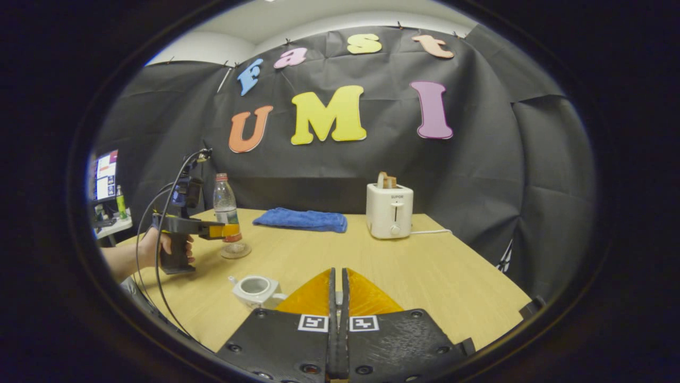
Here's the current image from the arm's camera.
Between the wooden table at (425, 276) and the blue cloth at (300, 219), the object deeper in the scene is the blue cloth.
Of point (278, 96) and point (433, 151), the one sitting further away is point (278, 96).
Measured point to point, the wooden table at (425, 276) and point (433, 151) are 0.52 meters apart.
